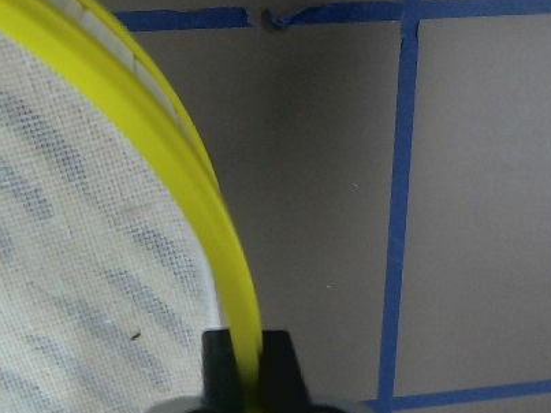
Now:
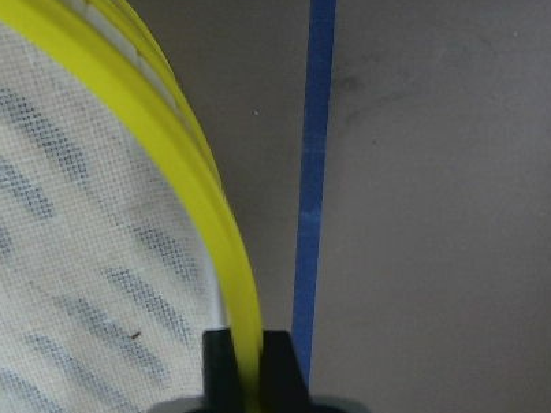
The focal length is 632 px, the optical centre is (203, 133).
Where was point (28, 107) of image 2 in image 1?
moved
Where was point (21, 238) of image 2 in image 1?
moved
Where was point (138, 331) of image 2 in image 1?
moved
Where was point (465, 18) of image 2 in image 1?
hidden
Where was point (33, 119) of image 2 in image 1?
moved
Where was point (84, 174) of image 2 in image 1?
moved
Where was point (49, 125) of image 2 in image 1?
moved
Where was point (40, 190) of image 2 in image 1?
moved
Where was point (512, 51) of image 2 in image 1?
hidden
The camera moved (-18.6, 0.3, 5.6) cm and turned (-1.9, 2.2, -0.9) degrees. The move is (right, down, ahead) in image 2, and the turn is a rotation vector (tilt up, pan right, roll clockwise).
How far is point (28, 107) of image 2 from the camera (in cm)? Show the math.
Match in image 1: it moved, so can't triangulate
Depth by eye ≈ 15.5 cm
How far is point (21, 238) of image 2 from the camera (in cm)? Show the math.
Match in image 1: it moved, so can't triangulate
Depth by eye ≈ 16.9 cm
